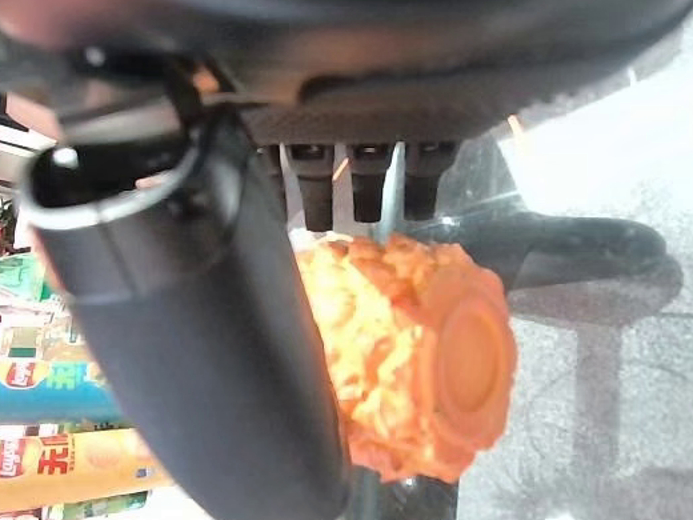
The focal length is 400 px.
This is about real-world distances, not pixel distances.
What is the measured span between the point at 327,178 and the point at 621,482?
6.30 inches

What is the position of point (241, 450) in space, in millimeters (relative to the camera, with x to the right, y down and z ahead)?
(-18, 32, 67)

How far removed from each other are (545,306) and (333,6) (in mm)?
179

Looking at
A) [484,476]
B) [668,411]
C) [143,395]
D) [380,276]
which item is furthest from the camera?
[484,476]

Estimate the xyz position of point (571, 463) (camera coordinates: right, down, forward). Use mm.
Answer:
(93, 85, 174)

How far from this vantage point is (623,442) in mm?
162

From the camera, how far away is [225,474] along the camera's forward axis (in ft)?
0.23

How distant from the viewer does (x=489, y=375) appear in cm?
13.0

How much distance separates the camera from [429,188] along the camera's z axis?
131 millimetres

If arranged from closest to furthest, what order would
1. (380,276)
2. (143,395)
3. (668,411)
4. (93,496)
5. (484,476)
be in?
1. (143,395)
2. (380,276)
3. (668,411)
4. (484,476)
5. (93,496)

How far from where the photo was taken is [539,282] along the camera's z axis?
0.20 meters

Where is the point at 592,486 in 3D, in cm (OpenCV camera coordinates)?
(9.8, 9.0, 16.7)

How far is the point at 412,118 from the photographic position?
2.79 inches

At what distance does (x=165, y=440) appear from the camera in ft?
0.21

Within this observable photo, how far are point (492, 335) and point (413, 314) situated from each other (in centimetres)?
3.4

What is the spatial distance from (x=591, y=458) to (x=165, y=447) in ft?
0.56

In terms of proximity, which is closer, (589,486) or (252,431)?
(252,431)

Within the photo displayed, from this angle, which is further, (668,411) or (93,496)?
(93,496)

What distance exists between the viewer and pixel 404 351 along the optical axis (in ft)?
0.37

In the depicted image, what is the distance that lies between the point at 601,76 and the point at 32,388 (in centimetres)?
45.4

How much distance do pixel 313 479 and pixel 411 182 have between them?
89 mm

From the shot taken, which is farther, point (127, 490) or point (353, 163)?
point (127, 490)

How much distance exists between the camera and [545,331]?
0.620ft
